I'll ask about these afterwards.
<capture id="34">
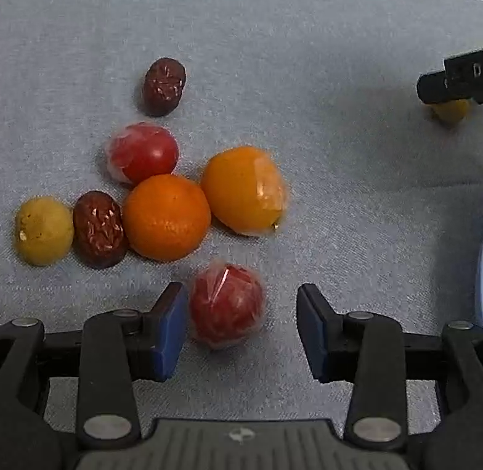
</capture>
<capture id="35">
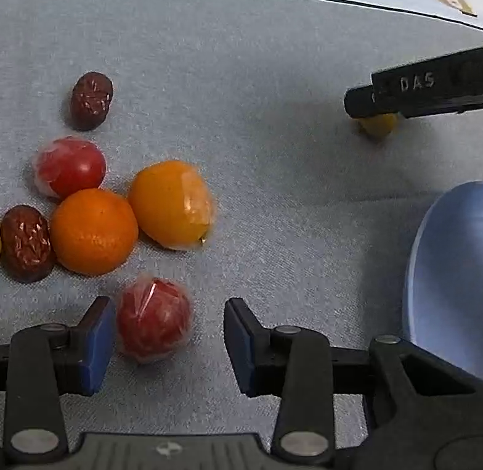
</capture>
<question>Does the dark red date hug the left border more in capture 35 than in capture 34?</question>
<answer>Yes</answer>
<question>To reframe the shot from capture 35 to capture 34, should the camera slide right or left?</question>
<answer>Left</answer>
